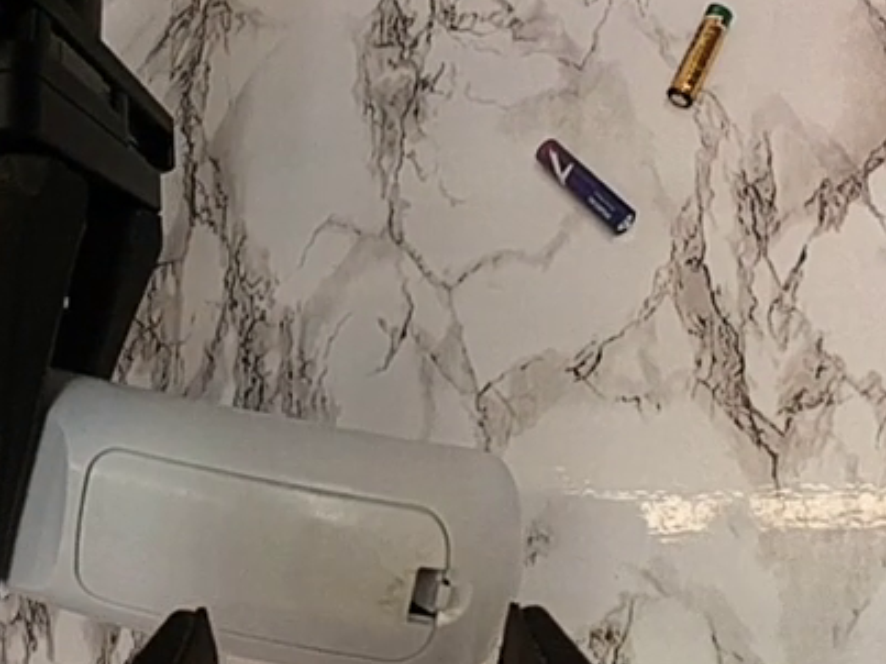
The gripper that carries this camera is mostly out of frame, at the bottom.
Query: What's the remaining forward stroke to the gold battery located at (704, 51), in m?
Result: 0.19 metres
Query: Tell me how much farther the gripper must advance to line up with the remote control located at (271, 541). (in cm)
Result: 2 centimetres
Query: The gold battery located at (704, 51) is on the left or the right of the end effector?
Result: Right
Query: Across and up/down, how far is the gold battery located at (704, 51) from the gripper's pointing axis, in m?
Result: Right by 0.13 metres; up by 0.06 metres
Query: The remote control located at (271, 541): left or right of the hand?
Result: Left
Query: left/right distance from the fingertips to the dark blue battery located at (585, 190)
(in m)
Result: Right by 0.08 metres
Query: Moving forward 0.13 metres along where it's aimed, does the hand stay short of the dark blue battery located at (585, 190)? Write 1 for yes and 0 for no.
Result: 1
